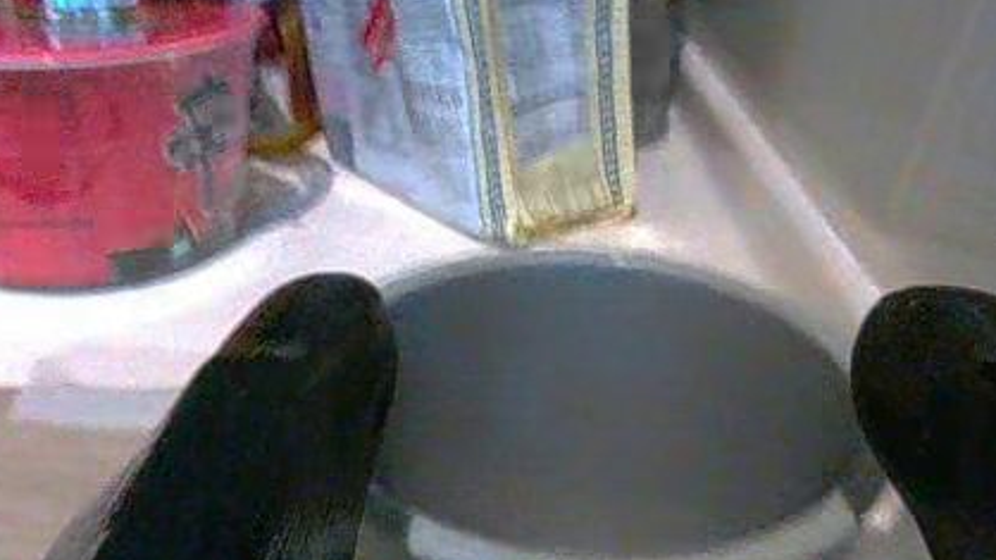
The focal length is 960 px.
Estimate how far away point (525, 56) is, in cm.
34.6
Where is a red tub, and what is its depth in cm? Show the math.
Location: (70, 163)
Edges: (47, 287), (51, 37)
Size in the image = sqrt((51 - 47)^2 + (287 - 37)^2) = 250 px
Actual size: about 8.3 cm
Depth = focal length * actual size / size in the image = 960 * 8.3 / 250 = 31.9 cm
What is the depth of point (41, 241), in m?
0.311
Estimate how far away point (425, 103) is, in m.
0.361
